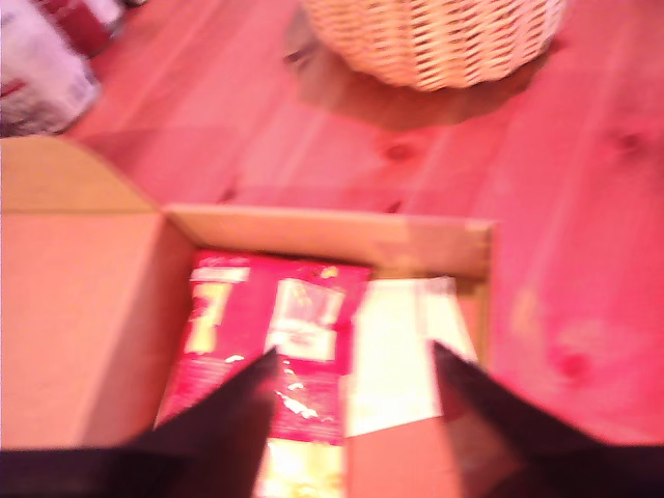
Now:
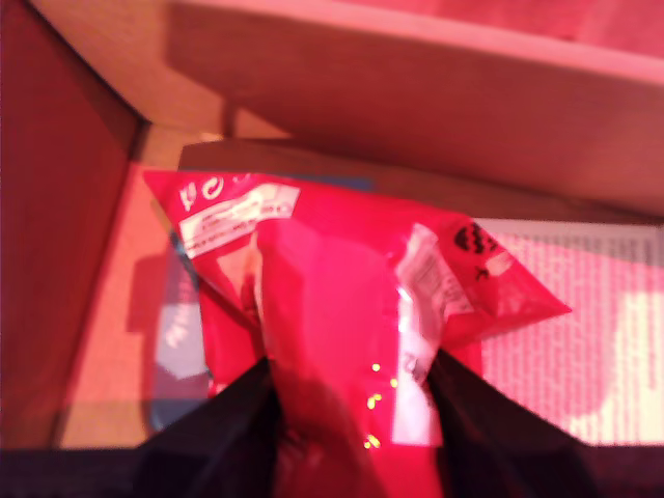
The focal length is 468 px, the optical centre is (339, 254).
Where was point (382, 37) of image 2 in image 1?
[274, 214]
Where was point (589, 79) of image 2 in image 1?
[337, 219]
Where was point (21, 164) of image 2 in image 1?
[167, 266]
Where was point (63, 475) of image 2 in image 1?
on the gripper
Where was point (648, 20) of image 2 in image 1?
[439, 185]
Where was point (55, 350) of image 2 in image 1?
[172, 345]
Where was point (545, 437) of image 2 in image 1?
on the gripper
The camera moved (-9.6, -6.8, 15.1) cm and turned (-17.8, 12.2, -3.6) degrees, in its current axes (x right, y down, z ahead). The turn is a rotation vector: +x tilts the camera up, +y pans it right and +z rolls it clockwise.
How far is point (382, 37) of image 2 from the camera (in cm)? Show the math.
In image 1: (274, 214)
Lens distortion: small
Corrected for the turn = (274, 214) rotated by (17.8, -12.2, 3.6) degrees = (165, 43)
Parallax in x = 165 - 382 = -217 px
Pixels from centre = 165 - 339 = -174 px
Depth = (focal length * move right - pixels from centre * move ahead) / parallax = (468 * (-9.6) - (-174) * 15.1) / (-217) = (-4492.8 - (-2627.4)) / (-217) = -1865.4 / (-217) = 8.6 cm
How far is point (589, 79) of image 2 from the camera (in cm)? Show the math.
In image 1: (337, 219)
Lens distortion: small
Corrected for the turn = (337, 219) rotated by (17.8, -12.2, 3.6) degrees = (238, 57)
Parallax in x = 238 - 589 = -351 px
Pixels from centre = 238 - 339 = -101 px
Depth = (focal length * move right - pixels from centre * move ahead) / parallax = (468 * (-9.6) - (-101) * 15.1) / (-351) = (-4492.8 - (-1525.1)) / (-351) = -2967.7 / (-351) = 8.5 cm
